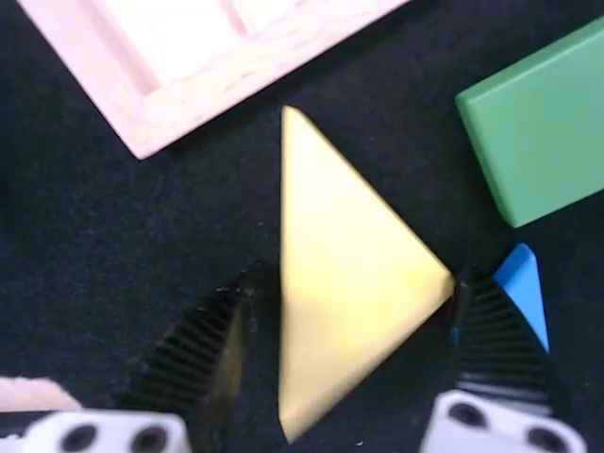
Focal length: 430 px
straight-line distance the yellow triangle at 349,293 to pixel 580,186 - 0.061 m
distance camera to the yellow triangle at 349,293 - 0.112 m
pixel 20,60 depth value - 0.094 m
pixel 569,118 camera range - 0.095 m
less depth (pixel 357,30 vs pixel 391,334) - Pixel 357,30
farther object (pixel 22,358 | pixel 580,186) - Pixel 22,358
